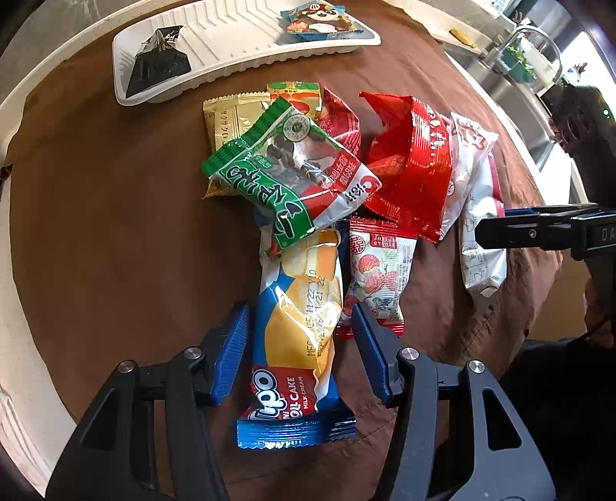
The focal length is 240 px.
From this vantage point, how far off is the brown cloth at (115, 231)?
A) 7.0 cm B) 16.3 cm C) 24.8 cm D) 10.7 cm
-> D
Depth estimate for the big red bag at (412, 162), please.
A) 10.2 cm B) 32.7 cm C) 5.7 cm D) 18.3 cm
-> A
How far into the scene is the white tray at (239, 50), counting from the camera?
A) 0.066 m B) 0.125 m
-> B
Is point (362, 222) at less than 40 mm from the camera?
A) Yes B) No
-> B
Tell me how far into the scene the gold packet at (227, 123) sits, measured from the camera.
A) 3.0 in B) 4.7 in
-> B
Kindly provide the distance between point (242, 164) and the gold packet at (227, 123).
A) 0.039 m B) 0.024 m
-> A
